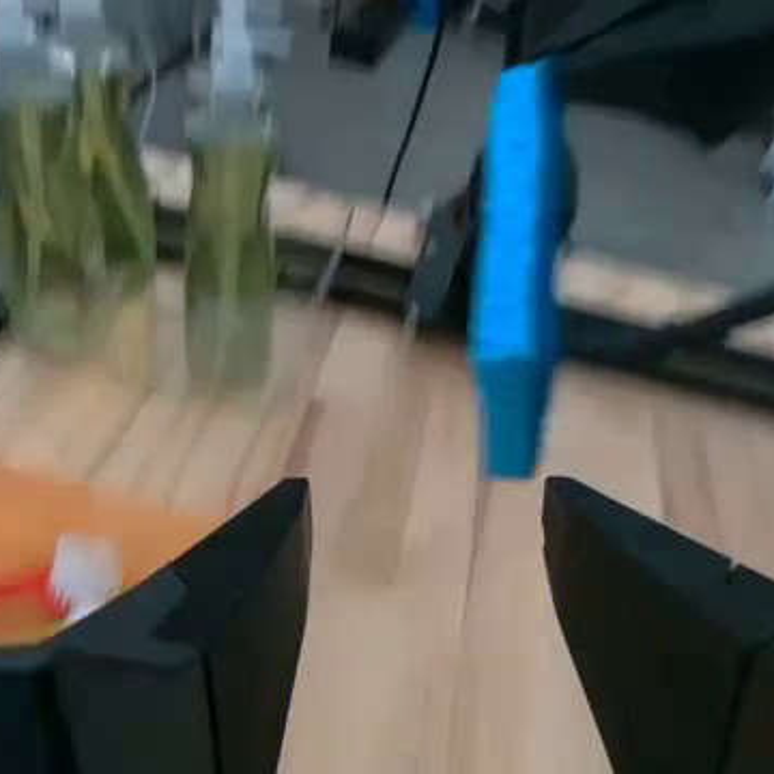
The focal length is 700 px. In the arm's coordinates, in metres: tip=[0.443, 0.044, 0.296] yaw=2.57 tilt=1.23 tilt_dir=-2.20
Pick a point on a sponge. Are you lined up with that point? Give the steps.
Sponge: pixel (514, 280)
Going straight down, the gripper lands: below the picture
Gap right in the picture ≈ 0.019 m
Gap up in the picture ≈ 0.056 m
Picture right, in the arm's axes = (cos(yaw), sin(yaw)) = (cos(2.57), sin(2.57)) = (-0.841, 0.541)
Picture up, in the arm's axes = (-sin(yaw), cos(yaw)) = (-0.541, -0.841)
Move = gap right × picture right + gap up × picture up = 0.019 × (-0.841, 0.541) + 0.056 × (-0.541, -0.841) = (-0.046, -0.037) m
New position = tip + move = (0.443, 0.044) + (-0.046, -0.037) = (0.397, 0.007) m
Length of the move = √((-0.046)² + (-0.037)²) = 0.059 m
Lined up (within 0.02 m)? 0.059 ≥ 0.02, so no
